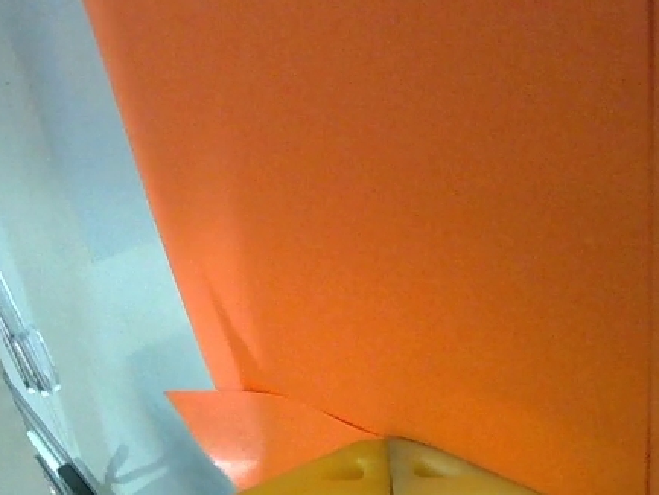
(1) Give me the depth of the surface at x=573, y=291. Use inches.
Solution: 2.2
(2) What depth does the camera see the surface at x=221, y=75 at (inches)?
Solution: 3.6
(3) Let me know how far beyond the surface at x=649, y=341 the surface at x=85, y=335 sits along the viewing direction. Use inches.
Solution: 7.8
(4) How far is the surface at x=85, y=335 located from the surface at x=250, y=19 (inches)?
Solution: 7.9
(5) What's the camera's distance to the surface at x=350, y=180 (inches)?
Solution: 3.0
